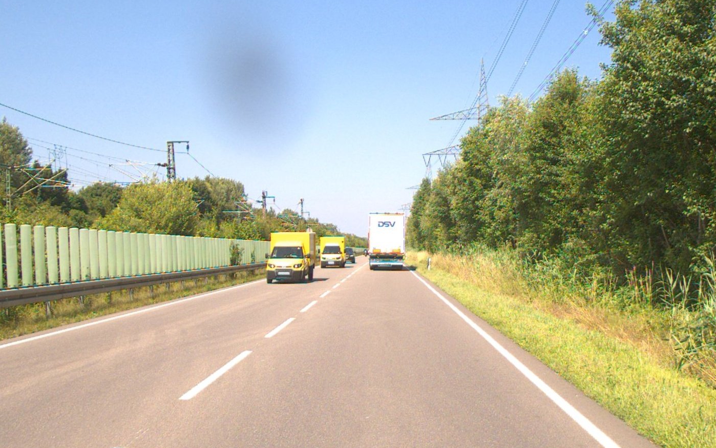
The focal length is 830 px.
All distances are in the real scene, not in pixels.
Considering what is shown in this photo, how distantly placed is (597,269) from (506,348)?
41.3 ft

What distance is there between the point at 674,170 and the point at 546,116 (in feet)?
41.9

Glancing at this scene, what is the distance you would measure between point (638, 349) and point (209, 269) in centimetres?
2263

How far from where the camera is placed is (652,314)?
1717 cm

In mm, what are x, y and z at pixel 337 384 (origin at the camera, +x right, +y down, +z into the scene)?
(-229, 1751, 9426)

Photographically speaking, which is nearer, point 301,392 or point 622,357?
point 301,392

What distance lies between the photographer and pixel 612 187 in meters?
23.6

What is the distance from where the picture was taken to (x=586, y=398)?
848cm

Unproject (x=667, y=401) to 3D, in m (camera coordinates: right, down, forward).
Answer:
(2.88, 1.57, 7.53)

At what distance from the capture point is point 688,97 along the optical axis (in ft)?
51.6

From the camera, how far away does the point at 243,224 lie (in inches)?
2432

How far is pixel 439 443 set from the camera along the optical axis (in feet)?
21.6

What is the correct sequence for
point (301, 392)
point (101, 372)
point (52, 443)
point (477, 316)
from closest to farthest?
point (52, 443)
point (301, 392)
point (101, 372)
point (477, 316)

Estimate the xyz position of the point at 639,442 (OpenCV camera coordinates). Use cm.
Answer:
(228, 169, 655)

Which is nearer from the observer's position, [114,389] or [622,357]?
[114,389]

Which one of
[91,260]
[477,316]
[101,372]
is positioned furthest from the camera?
[91,260]

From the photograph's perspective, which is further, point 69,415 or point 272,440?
point 69,415

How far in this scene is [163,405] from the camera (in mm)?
8212

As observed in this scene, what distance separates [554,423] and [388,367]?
12.2 ft

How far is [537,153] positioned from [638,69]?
12.4 m

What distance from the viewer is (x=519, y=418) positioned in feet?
24.7

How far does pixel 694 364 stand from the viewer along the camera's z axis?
10.9 metres

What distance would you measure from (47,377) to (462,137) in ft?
141
